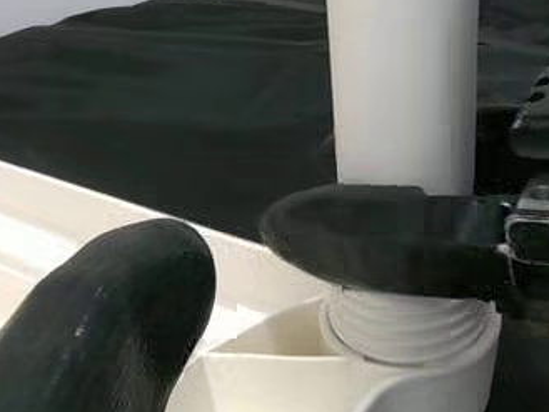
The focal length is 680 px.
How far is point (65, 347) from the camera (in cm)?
6.4
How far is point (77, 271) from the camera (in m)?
0.075
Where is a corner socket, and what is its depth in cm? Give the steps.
Pixel: (418, 337)
Opposite edges: (320, 321), (496, 339)
Size in pixels = √((496 − 320)² + (339 − 321)²) = 177 px
Physical size ≈ 4.8 cm
Distance from the camera = focal length × physical size / size in pixels = 680 × 4.8 / 177 = 18.4 cm
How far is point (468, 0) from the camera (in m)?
0.146
